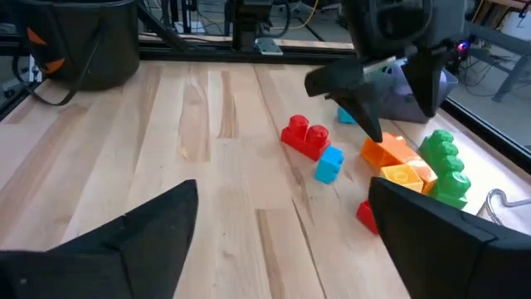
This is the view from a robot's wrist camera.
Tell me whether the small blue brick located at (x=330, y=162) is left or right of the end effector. right
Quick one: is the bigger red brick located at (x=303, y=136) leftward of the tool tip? no
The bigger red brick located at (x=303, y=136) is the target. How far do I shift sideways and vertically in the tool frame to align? right by 4.3 cm; down by 6.2 cm
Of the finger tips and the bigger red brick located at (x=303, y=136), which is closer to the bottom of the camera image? the finger tips
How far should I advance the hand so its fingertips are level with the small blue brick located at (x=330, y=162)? approx. 19.4 cm
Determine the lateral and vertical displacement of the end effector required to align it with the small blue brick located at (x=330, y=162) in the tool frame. right by 6.7 cm; down by 7.2 cm
